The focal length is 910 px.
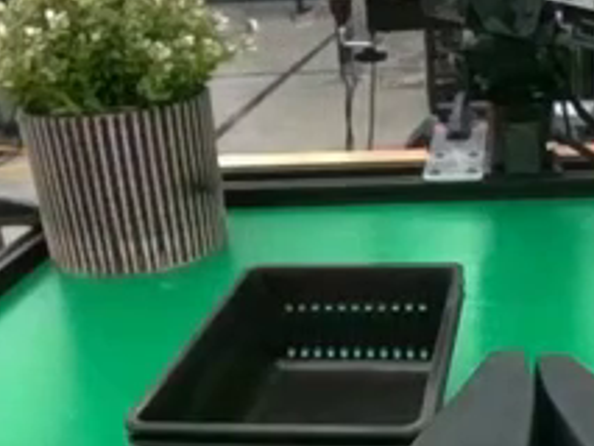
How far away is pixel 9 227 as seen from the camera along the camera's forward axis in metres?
0.767

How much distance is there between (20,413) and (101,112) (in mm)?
219

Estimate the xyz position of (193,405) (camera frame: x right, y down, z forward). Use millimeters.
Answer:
(-43, 79, 400)

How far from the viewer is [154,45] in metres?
0.625

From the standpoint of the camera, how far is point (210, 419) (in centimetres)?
41.2

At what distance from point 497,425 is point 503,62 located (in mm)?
669

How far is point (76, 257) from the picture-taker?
26.76 inches

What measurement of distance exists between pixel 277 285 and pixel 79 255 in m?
0.245

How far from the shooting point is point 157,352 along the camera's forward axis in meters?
0.552

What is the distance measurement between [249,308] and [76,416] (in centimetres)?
10.9

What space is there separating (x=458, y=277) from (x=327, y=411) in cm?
9.3

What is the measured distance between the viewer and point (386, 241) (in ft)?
2.238

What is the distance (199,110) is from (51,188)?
11.6 cm

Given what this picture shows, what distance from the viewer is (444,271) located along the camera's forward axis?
1.480 feet

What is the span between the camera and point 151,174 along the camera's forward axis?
65.4 centimetres

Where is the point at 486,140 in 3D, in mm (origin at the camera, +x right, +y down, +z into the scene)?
(168, -72, 783)

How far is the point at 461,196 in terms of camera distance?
2.481 ft

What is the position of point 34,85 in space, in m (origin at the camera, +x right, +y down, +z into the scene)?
(-0.169, -0.091, 0.634)
